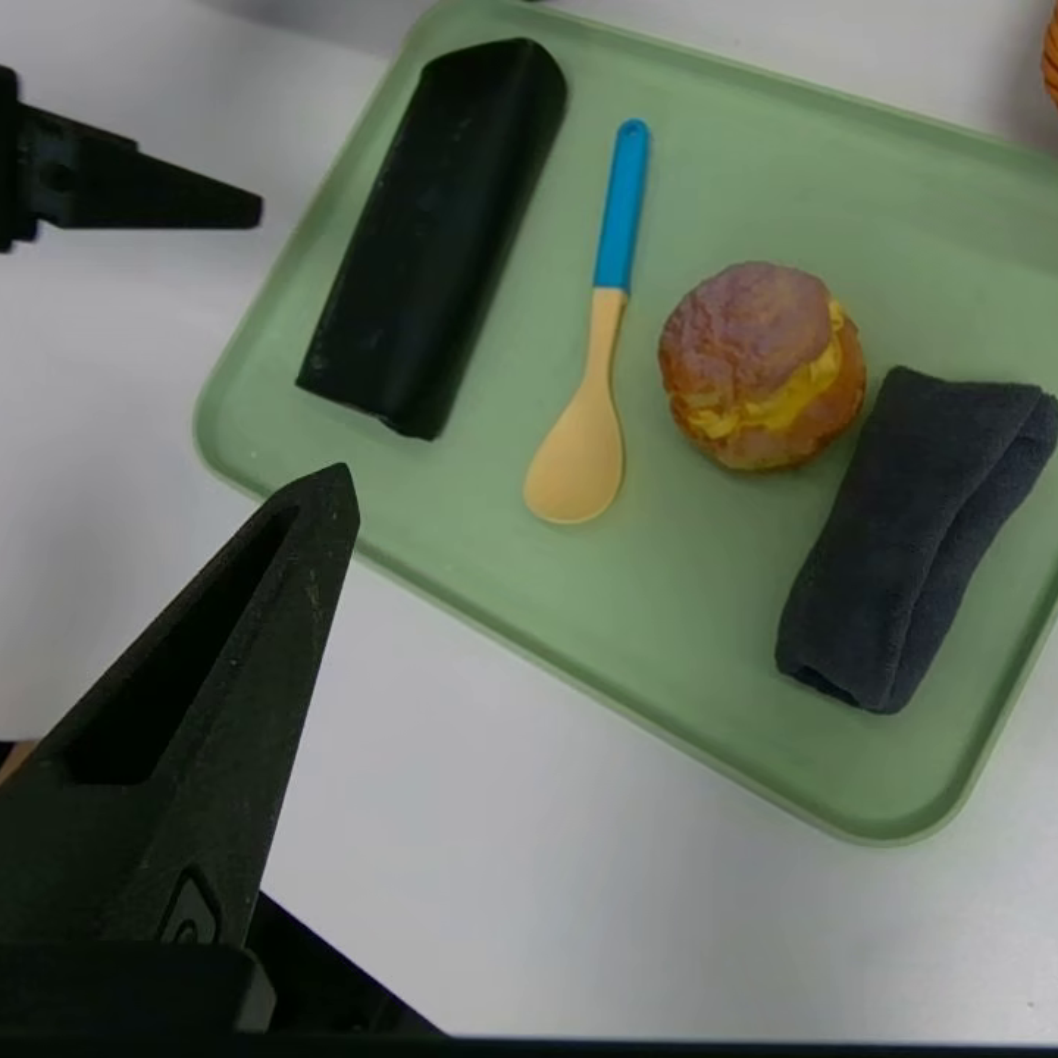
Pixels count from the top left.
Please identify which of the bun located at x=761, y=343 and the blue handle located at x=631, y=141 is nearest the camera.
The bun
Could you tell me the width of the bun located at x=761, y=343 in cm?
Roughly 7.4 centimeters
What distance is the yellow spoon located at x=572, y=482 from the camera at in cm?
Roughly 40.0 centimeters
